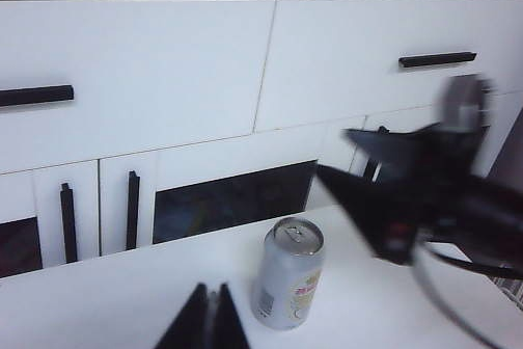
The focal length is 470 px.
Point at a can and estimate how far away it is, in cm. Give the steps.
Pixel: (284, 287)
Endpoints: (261, 267), (317, 280)
Span in the image = sqrt((317 - 261)**2 + (280 - 267)**2) = 57 px
True span ~ 5.9 cm
Depth = focal length * true span / span in the image = 470 * 5.9 / 57 = 48.6 cm
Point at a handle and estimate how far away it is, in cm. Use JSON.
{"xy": [49, 94], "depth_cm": 46.9}
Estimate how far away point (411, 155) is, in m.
0.42
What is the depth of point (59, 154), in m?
0.53
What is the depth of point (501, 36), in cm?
77.7
